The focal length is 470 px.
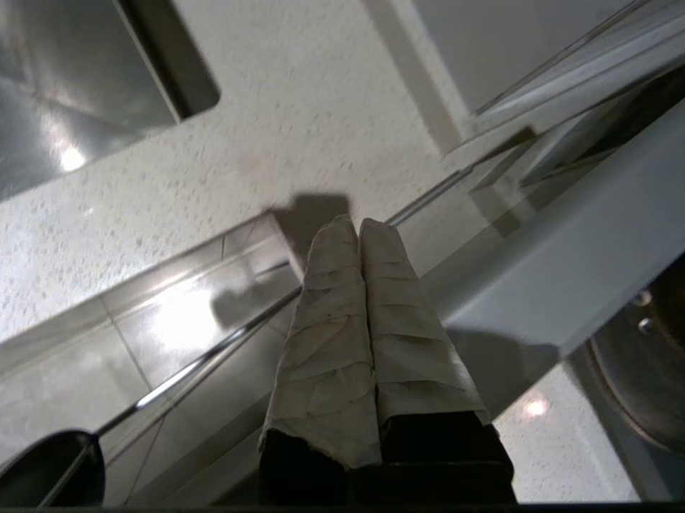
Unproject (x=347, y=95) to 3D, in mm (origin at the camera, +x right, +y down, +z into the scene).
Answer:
(5, -138, 402)

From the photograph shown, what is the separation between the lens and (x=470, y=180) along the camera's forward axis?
1.360 ft

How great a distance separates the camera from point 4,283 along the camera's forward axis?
0.346 metres

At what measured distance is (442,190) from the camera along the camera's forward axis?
1.372ft

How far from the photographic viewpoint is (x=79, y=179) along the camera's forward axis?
0.371m

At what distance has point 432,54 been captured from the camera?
40.9 cm

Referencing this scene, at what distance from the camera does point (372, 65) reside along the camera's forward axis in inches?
16.13

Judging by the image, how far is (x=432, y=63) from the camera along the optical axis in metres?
0.409

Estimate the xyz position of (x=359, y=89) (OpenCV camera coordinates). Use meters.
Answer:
(0.015, -0.144, 0.406)

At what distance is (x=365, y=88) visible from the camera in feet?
1.335

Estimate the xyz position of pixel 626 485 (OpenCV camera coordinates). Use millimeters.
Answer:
(263, 213, 444)

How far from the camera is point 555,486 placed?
1.413 feet
